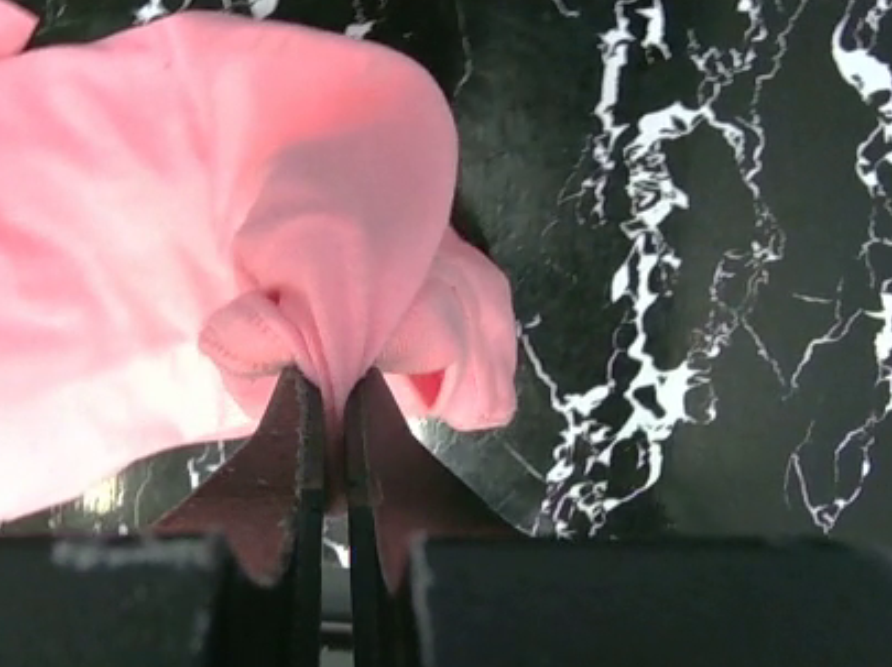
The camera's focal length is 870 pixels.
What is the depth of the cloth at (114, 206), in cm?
37.4
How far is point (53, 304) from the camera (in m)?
0.355
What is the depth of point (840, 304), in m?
0.363
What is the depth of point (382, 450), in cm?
10.3
